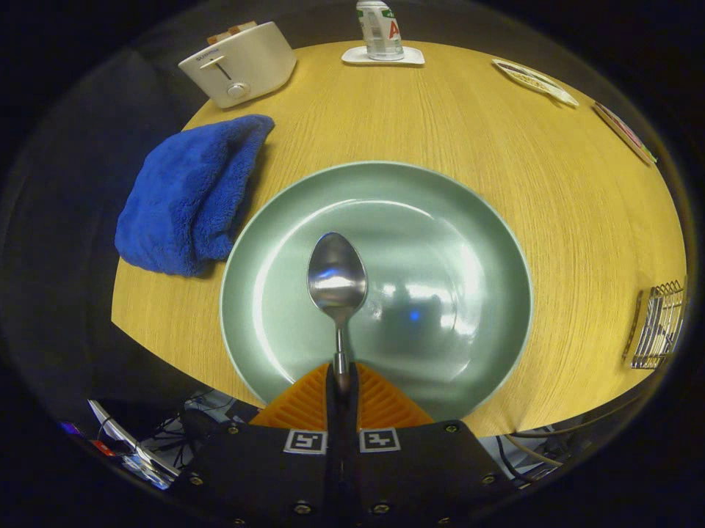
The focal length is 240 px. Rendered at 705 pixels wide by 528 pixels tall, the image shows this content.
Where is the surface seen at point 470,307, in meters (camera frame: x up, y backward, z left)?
(-0.032, -0.141, -0.077)

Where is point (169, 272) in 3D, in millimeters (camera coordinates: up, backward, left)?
(-7, -166, 159)

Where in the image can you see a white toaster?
(239, 65)

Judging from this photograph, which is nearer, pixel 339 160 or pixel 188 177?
pixel 188 177

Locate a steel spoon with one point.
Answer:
(338,282)

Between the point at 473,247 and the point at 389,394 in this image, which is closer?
the point at 389,394

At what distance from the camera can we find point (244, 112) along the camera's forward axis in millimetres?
272

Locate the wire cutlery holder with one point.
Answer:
(659, 326)

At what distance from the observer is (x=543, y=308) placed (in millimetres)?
134

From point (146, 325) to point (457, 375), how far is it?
12.08 inches

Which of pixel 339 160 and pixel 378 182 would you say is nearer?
pixel 378 182

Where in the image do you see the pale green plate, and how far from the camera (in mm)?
(492, 243), 138 mm

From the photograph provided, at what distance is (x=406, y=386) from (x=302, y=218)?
0.15 meters

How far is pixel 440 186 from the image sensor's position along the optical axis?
14.8 cm

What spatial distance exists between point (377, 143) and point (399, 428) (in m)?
0.24

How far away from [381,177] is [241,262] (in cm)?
12.2

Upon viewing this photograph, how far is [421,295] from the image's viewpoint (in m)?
0.15

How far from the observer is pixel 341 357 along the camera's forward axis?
131mm

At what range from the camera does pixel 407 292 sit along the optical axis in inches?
5.98

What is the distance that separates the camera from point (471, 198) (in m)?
0.14

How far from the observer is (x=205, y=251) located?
0.16 m

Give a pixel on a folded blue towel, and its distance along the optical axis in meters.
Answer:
[191, 195], 0.146 meters

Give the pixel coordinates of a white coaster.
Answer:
(358, 58)
